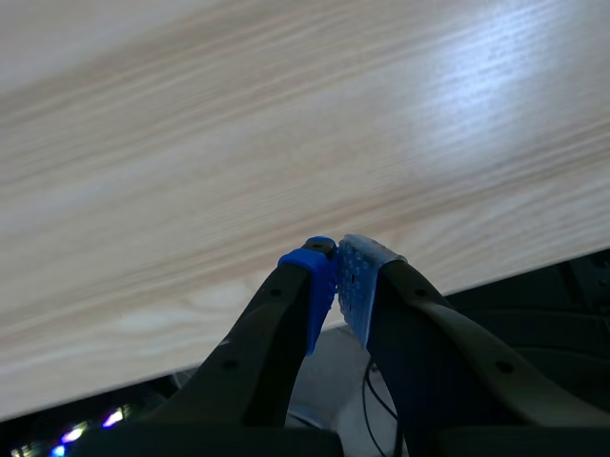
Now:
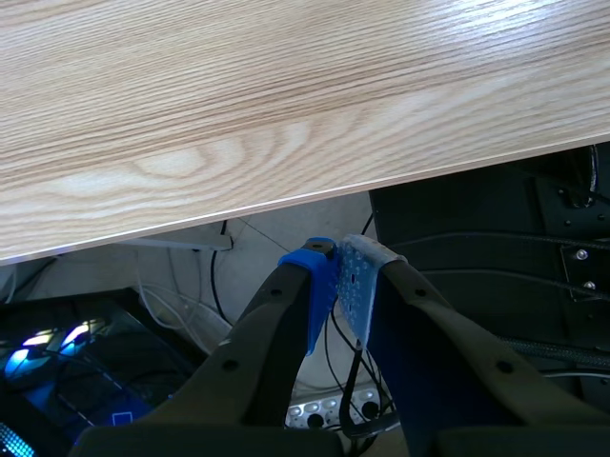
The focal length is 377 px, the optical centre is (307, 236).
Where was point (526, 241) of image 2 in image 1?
[563, 303]
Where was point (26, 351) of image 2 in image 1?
[63, 448]
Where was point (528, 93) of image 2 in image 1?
[551, 206]
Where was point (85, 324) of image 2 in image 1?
[119, 410]
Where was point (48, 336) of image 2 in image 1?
[83, 429]
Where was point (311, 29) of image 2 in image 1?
[334, 162]
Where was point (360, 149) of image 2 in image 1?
hidden
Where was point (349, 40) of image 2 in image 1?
[371, 170]
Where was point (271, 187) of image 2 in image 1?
hidden
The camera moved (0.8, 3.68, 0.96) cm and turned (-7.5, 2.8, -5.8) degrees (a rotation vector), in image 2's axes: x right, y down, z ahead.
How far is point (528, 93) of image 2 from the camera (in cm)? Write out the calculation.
In image 1: (551, 206)
Lens distortion: small
With the camera's turn undone = (551, 206) rotated by (7.5, -2.8, 5.8) degrees = (533, 181)
Disparity in y = 181 - 93 = 88 px
Pixels from centre = 181 - 236 = -55 px
Depth = (focal length × move down - pixels from centre × move ahead) / disparity = (377 × 3.68 - (-55) × 0.96) / 88 = (1387.36 - (-52.8)) / 88 = 1440.16 / 88 = 16.4 cm
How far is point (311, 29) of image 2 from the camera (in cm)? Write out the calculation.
In image 1: (334, 162)
Lens distortion: small
With the camera's turn undone = (334, 162) rotated by (7.5, -2.8, 5.8) degrees = (326, 112)
Disparity in y = 112 - 29 = 83 px
Pixels from centre = 112 - 236 = -124 px
Depth = (focal length × move down - pixels from centre × move ahead) / disparity = (377 × 3.68 - (-124) × 0.96) / 83 = (1387.36 - (-119.04)) / 83 = 1506.4 / 83 = 18.1 cm
